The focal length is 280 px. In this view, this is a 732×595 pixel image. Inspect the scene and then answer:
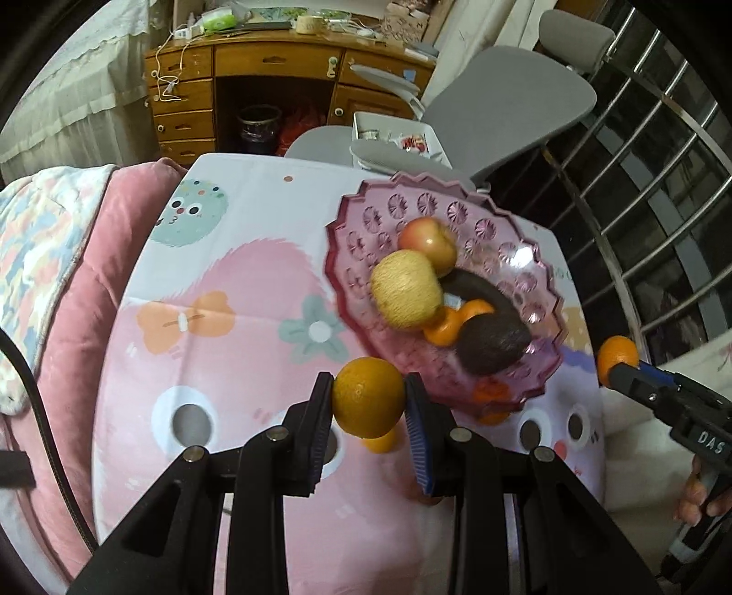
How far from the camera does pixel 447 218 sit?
0.333 m

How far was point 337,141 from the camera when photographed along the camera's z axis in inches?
28.89

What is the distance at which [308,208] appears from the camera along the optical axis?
33.2cm

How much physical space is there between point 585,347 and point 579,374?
0.059 m

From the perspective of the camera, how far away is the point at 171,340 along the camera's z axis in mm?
225

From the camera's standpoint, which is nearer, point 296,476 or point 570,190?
point 296,476

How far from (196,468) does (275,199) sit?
0.331 metres

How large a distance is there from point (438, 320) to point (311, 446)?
0.208 m

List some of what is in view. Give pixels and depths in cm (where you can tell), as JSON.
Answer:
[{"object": "red apple", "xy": [428, 240], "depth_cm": 26.3}, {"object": "grey chair", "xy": [494, 101], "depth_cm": 47.5}, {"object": "dark avocado", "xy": [492, 341], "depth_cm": 20.7}, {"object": "yellow pear", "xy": [405, 289], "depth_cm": 22.4}, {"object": "pink scalloped fruit bowl", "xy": [458, 192], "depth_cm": 32.2}, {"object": "window grille", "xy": [664, 183]}]

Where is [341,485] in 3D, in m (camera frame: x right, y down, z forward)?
(-0.020, 0.151, 0.210)

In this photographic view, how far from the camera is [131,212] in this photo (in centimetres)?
40.0

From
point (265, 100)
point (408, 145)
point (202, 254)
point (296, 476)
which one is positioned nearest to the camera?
point (296, 476)

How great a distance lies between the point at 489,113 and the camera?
48.7cm

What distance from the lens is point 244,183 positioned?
329 millimetres

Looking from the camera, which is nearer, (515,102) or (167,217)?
(167,217)

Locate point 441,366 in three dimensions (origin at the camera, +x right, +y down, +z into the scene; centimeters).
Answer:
(7.1, 5.2, 25.1)

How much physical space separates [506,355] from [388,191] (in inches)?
8.30

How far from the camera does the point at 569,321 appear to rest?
14.55 inches
